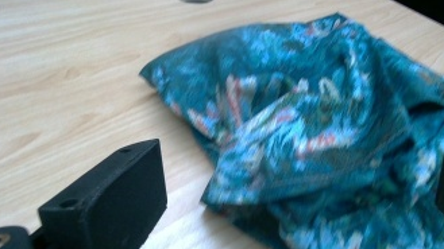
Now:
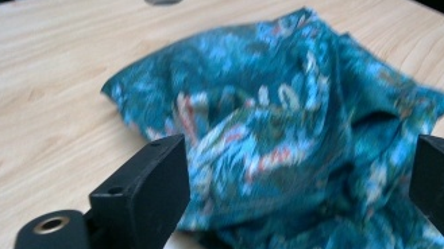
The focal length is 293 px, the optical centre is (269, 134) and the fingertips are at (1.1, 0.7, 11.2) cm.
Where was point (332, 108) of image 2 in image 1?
[381, 97]
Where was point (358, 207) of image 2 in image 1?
[407, 190]
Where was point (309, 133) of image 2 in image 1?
[353, 122]
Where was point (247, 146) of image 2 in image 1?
[296, 127]
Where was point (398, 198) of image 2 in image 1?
[430, 194]
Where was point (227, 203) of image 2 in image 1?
[280, 178]
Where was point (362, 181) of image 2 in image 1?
[410, 165]
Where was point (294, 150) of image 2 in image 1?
[339, 136]
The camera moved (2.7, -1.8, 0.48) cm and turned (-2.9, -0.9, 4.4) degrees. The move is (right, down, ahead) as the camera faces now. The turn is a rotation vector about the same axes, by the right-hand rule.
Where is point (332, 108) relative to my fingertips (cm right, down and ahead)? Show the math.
Match in image 1: (381, 97)
Lens distortion: small
Without the rotation = (381, 97) rotated by (2.9, 0.9, -4.4) degrees = (383, 73)
Disparity in x = 383 - 332 = 51 px
Pixels from centre = 383 - 269 = 114 px
Depth = (focal length × move right - pixels from centre × move ahead) / disparity = (293 × 2.7 - 114 × 0.48) / 51 = (791.1 - 54.72) / 51 = 736.38 / 51 = 14.4 cm
Right of the camera = (x - centre x) × depth / focal length = (332 - 269) × 14.4 / 293 = 3.1 cm
Down from the camera = (y - centre y) × depth / focal length = (108 - 134) × 14.4 / 293 = -1.3 cm
From the fingertips = (right, down, depth) - fingertips = (3.1, -1.3, 14.4) - (1.1, 0.7, 11.2) = (2.0, -2.0, 3.2) cm
Would the fingertips close on that exact spot? no
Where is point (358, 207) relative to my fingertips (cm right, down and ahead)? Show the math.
Match in image 1: (407, 190)
Lens distortion: small
Without the rotation = (407, 190) rotated by (2.9, 0.9, -4.4) degrees = (415, 164)
Disparity in x = 415 - 358 = 57 px
Pixels from centre = 415 - 269 = 146 px
Depth = (focal length × move right - pixels from centre × move ahead) / disparity = (293 × 2.7 - 146 × 0.48) / 57 = (791.1 - 70.08) / 57 = 721.02 / 57 = 12.6 cm
Right of the camera = (x - centre x) × depth / focal length = (358 - 269) × 12.6 / 293 = 3.8 cm
Down from the camera = (y - centre y) × depth / focal length = (207 - 134) × 12.6 / 293 = 3.1 cm
From the fingertips = (right, down, depth) - fingertips = (3.8, 3.1, 12.6) - (1.1, 0.7, 11.2) = (2.7, 2.4, 1.4) cm
Would the fingertips close on that exact spot? no
